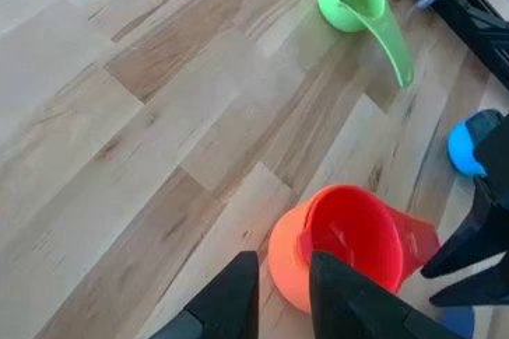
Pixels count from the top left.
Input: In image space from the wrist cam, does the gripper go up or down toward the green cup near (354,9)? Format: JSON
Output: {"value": "up"}
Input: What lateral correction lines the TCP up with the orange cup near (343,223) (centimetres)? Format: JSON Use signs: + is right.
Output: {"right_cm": 5.8}
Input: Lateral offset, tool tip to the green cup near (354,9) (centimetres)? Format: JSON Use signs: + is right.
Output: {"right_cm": 9.0}
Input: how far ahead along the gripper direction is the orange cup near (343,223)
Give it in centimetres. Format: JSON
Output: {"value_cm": 20.6}
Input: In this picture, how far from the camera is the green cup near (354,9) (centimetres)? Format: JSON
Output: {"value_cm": 43.1}
